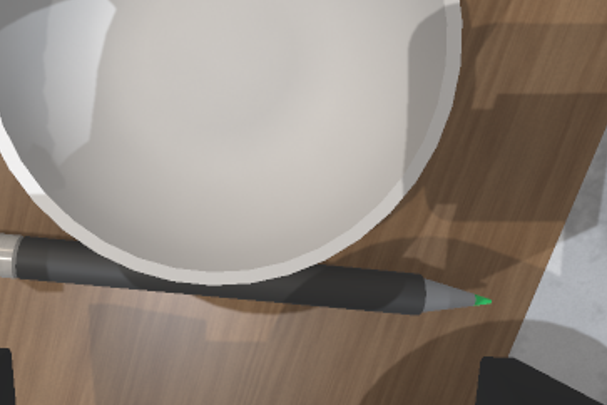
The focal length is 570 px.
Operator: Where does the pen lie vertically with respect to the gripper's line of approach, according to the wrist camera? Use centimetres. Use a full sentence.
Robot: Looking through the wrist camera, the vertical separation between the gripper's forward line and the pen is 1.0 centimeters up.
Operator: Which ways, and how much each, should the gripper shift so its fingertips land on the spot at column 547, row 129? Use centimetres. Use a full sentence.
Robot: The fingertips will meet the spot at column 547, row 129 after a gripper-frame move of 7.8 centimeters right, 4.9 centimeters up and 4.0 centimeters forward.
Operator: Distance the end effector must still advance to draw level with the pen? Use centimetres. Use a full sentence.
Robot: Projected onto the approach axis, the distance from the fingertips to the pen comes to 2.6 centimeters.
